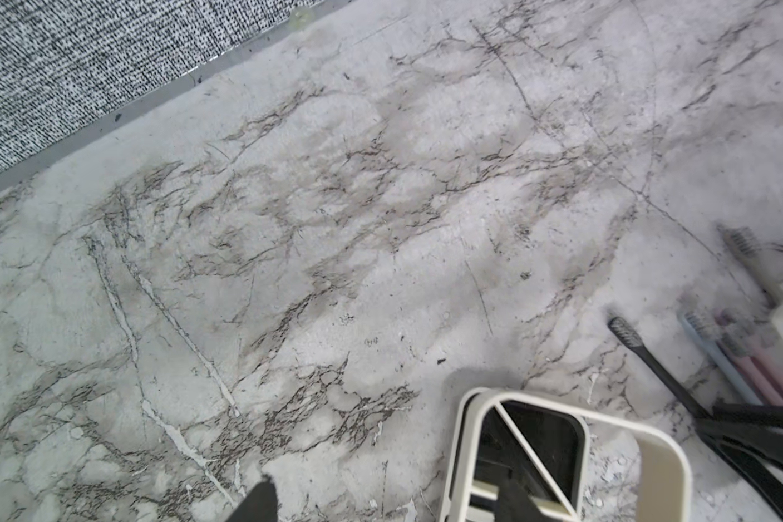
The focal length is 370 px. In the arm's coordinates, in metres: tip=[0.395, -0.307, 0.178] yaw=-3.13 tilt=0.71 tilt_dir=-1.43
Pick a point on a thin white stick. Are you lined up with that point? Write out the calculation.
Thin white stick: at (535, 457)
Going straight down, the gripper lands at: (406, 427)
Offset right in the image: about 0.082 m
Offset up in the image: about -0.015 m
Image right, in the arm's axes = (cos(yaw), sin(yaw)) = (cos(-3.13), sin(-3.13)) = (-1.000, -0.012)
Image up, in the arm's axes = (-sin(yaw), cos(yaw)) = (0.012, -1.000)
Move = offset right * image right + offset up * image up = 0.082 * (-1.000, -0.012) + (-0.015) * (0.012, -1.000) = (-0.082, 0.014) m
Goal = tip + move = (0.395, -0.307) + (-0.082, 0.014) = (0.313, -0.293) m
Length of the move = sqrt((-0.082)^2 + 0.014^2) = 0.083 m
Lined up (within 0.02 m)? 0.083 >= 0.02, so no
